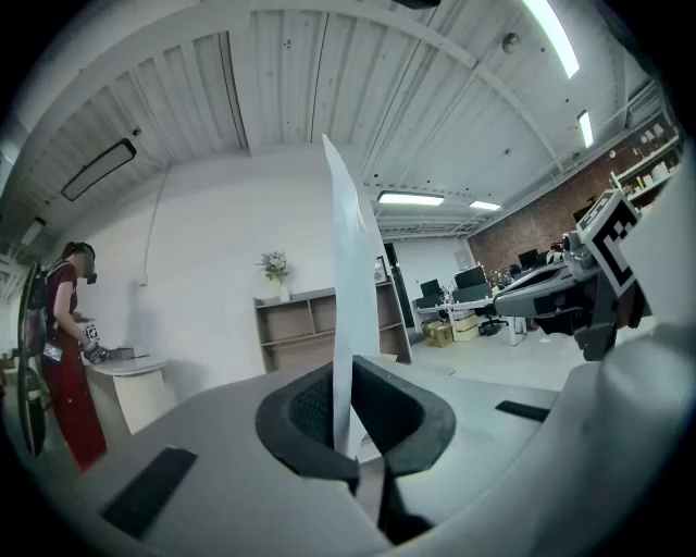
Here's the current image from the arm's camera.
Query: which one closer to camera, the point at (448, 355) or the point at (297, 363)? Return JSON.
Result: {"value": "point at (297, 363)"}
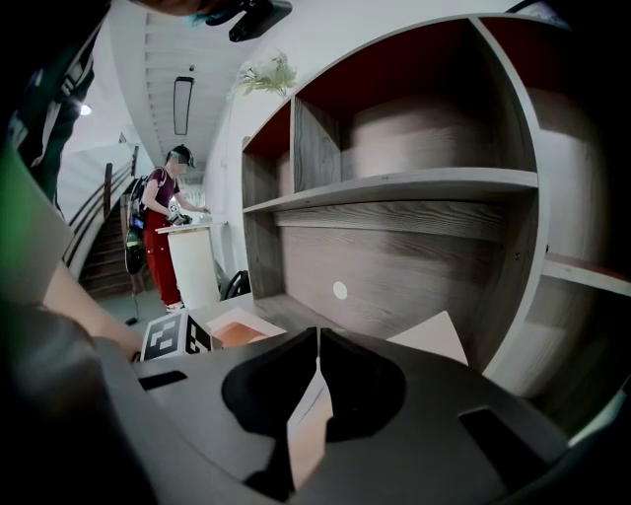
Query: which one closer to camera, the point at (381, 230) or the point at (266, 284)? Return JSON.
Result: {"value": "point at (381, 230)"}
